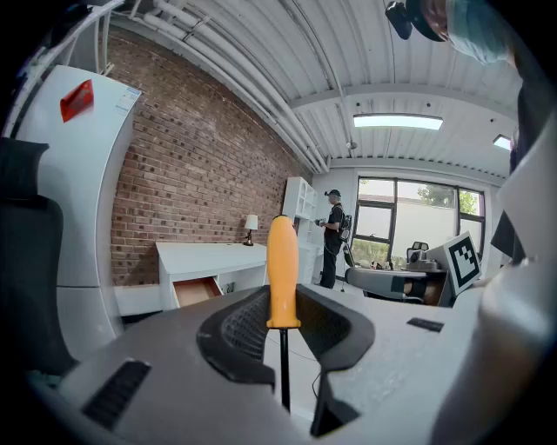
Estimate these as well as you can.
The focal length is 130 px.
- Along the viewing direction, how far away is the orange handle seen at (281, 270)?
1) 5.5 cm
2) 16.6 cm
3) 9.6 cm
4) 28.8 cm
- 3
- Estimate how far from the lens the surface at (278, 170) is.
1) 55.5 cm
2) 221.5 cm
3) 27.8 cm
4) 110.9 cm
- 2
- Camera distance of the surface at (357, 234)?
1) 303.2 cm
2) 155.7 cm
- 1
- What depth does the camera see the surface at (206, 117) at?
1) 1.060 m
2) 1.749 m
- 1
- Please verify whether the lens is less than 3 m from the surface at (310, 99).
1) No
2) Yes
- 2
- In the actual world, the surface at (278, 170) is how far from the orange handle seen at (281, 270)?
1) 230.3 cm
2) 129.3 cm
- 1
